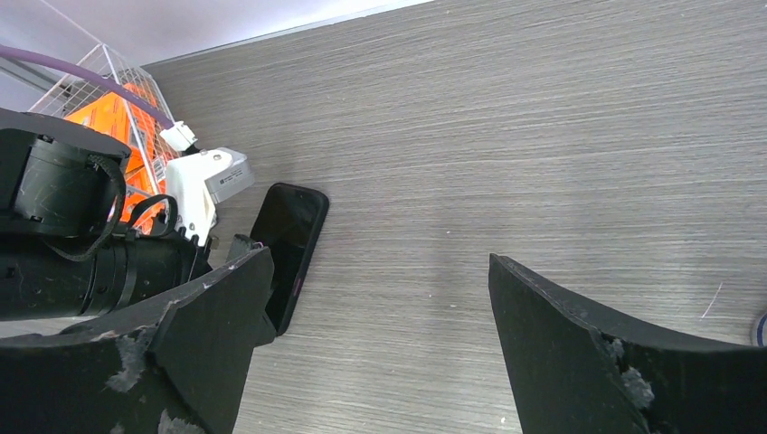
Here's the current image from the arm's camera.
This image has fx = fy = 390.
What's the z-distance of the black phone from the camera (centimetres)? Leave out the unit. Answer: 40.9
Do I correct left or right to get aligned with the black phone? Answer: left
